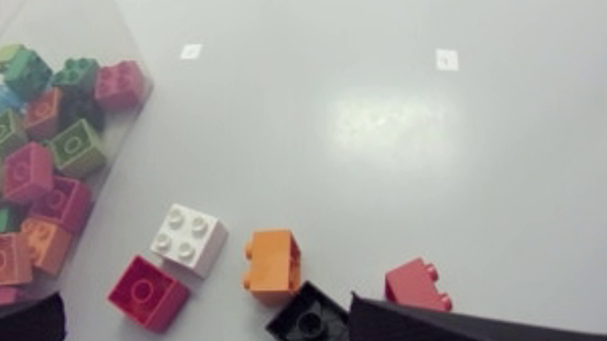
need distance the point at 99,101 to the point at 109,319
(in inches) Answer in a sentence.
The point at 99,101 and the point at 109,319 are 5.6 in apart.
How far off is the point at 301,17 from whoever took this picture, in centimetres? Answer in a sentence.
In this image, the depth of the point at 301,17 is roughly 34.4 cm.
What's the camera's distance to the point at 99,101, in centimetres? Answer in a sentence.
The estimated depth of the point at 99,101 from the camera is 27.6 cm.
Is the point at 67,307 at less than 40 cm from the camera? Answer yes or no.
yes
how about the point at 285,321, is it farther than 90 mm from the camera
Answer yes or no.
yes
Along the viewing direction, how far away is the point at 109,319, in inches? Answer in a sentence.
From the lens, the point at 109,319 is about 9.7 in away.
